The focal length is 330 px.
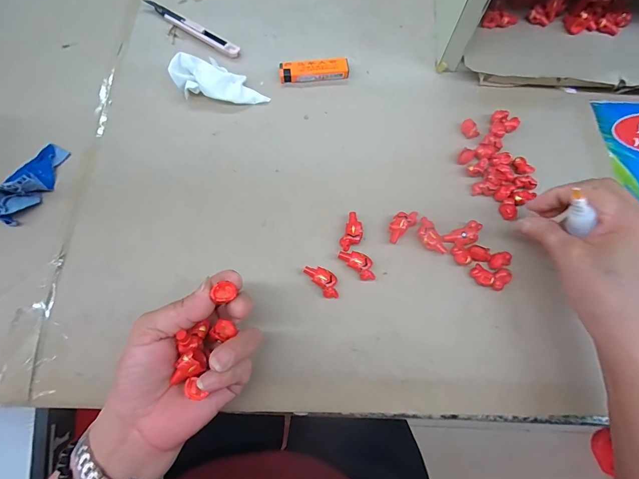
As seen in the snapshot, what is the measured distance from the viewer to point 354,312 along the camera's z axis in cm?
30.8

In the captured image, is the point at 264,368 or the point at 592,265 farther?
the point at 264,368

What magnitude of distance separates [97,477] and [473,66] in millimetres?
507

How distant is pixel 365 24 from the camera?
1.397 feet

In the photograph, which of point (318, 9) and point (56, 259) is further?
point (318, 9)

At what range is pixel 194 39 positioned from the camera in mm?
408

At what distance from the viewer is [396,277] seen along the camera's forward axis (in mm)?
319

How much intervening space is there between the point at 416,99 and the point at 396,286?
220 mm

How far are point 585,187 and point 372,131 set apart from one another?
0.653 feet

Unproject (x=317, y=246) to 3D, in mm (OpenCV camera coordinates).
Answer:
(-2, 7, 323)

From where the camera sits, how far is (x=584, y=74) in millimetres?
376

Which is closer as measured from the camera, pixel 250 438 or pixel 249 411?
pixel 249 411

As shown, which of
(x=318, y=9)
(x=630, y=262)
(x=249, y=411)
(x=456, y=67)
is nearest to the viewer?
(x=630, y=262)

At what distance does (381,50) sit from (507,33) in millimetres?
146

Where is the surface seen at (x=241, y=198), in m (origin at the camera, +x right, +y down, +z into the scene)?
(-0.080, -0.042, 0.338)

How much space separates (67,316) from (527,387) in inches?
16.43

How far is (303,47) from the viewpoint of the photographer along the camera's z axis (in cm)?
41.5

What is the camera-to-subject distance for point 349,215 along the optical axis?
0.329 m

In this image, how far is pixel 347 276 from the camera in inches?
12.45

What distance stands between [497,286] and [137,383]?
29.8cm

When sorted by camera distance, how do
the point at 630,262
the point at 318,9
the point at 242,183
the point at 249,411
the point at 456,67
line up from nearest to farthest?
the point at 630,262 < the point at 249,411 < the point at 242,183 < the point at 456,67 < the point at 318,9

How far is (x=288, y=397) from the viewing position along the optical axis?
0.968ft

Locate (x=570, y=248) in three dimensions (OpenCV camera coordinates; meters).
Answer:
(0.192, 0.006, 0.263)
